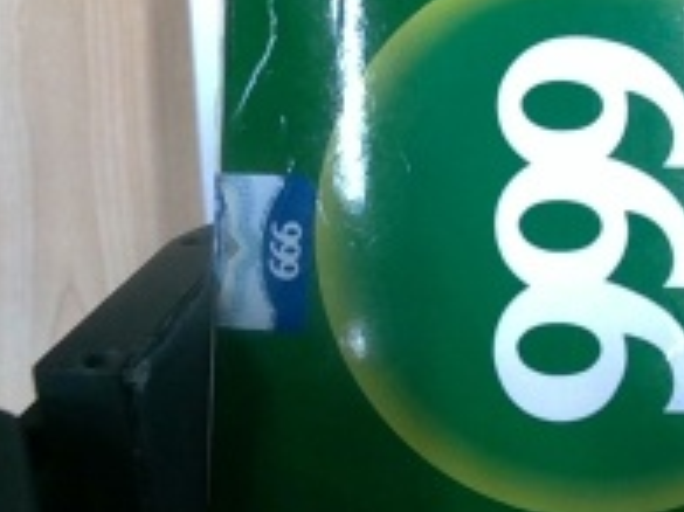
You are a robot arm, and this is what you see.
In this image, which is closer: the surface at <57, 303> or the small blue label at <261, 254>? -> The small blue label at <261, 254>
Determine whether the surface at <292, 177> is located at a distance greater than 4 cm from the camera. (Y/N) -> Y
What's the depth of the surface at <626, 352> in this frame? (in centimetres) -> 7.3 cm
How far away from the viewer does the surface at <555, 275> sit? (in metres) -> 0.074 m
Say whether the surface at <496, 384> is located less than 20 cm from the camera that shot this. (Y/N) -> Y
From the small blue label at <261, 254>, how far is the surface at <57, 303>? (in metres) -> 0.240 m
